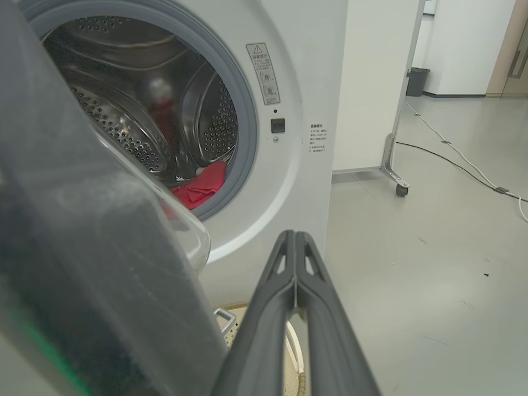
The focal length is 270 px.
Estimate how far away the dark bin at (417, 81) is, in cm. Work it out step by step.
Actual size ≈ 28.1 cm
Edge pixels: (415, 96), (419, 68)
Apparent size = √((419 − 415)² + (96 − 68)²) = 28 px
Distance from the camera = focal length × actual size / apparent size = 270 × 28.1 / 28 = 271.0 cm
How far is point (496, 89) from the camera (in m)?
3.033
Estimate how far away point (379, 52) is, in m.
0.970
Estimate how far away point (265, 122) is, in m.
0.411
